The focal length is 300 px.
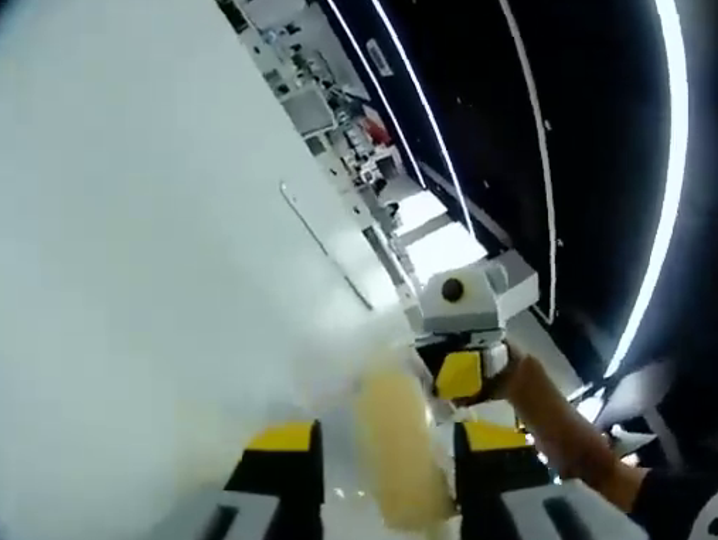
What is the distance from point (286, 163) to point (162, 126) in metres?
0.364

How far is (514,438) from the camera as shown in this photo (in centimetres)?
8.2

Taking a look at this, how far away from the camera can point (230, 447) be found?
0.109 meters

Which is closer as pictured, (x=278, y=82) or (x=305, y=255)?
(x=305, y=255)

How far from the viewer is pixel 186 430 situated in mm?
94

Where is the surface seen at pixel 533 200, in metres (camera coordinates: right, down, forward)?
(2.268, -0.949, 3.372)

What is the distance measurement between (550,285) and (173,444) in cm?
497.4

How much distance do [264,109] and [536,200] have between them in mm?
3730

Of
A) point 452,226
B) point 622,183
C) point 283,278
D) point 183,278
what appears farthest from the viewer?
point 452,226

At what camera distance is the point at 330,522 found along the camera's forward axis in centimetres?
12.6

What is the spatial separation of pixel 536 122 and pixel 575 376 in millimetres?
4274

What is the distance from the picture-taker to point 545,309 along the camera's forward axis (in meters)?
4.515

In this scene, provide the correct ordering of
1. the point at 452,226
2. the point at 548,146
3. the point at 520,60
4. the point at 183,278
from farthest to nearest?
1. the point at 452,226
2. the point at 548,146
3. the point at 520,60
4. the point at 183,278

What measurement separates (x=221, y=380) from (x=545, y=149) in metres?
3.385

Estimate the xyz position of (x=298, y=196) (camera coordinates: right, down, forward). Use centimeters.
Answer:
(-10.3, -12.4, 48.6)

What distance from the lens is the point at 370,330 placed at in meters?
0.484

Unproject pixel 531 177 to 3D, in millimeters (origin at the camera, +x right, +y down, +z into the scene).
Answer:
(2101, -1173, 3112)

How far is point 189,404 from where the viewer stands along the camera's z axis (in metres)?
0.104

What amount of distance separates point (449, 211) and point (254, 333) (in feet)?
19.748

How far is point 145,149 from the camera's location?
0.146 meters

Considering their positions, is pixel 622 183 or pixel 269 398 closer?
pixel 269 398

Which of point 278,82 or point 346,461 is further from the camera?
point 278,82

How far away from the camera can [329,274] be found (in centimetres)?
43.8
